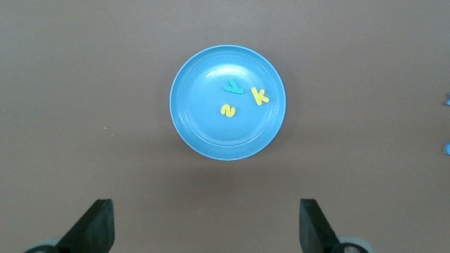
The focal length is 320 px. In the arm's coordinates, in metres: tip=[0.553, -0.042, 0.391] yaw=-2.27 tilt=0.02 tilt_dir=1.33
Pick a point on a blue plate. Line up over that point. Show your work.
Blue plate: pixel (227, 99)
Going straight down, the gripper lands at: (225, 101)
Gap right in the image ≈ 0.004 m
Gap up in the image ≈ 0.002 m
Image right, in the arm's axes = (cos(yaw), sin(yaw)) = (cos(-2.27), sin(-2.27)) = (-0.644, -0.765)
Image up, in the arm's axes = (-sin(yaw), cos(yaw)) = (0.765, -0.644)
Move = gap right · image right + gap up · image up = 0.004 · (-0.644, -0.765) + 0.002 · (0.765, -0.644) = (-0.001, -0.004) m
New position = tip + move = (0.553, -0.042) + (-0.001, -0.004) = (0.552, -0.046) m
Length of the move = √((-0.001)² + (-0.004)²) = 0.004 m
Already lined up (within 0.02 m)? 0.004 < 0.02, so yes
